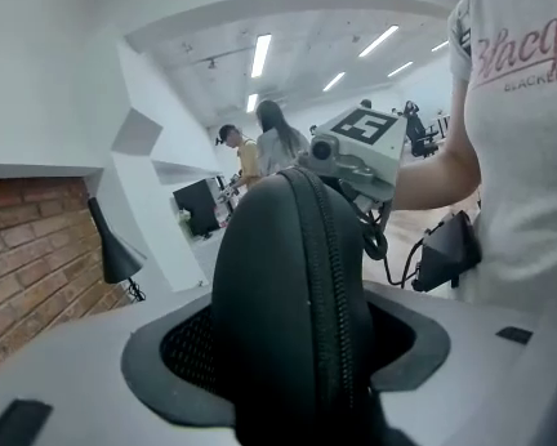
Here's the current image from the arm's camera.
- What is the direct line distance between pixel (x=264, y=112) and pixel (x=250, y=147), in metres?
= 0.443
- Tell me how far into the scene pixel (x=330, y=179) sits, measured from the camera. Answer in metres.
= 0.175
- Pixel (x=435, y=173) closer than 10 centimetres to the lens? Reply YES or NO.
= NO
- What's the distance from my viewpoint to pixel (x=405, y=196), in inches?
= 11.4
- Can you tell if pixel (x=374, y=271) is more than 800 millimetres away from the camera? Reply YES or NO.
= YES
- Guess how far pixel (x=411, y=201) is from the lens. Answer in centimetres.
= 29.4
